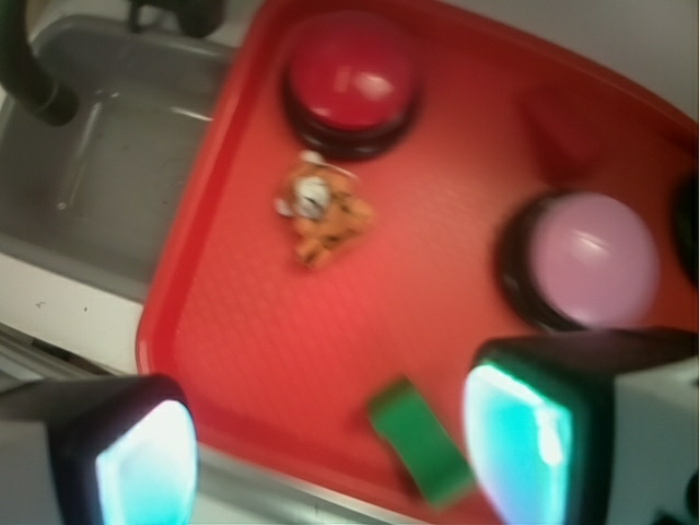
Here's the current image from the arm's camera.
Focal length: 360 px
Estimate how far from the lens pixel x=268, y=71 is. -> 0.244 metres
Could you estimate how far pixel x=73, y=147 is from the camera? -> 0.249 metres
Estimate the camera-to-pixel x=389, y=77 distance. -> 0.217 metres
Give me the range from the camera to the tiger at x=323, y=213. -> 0.223 metres
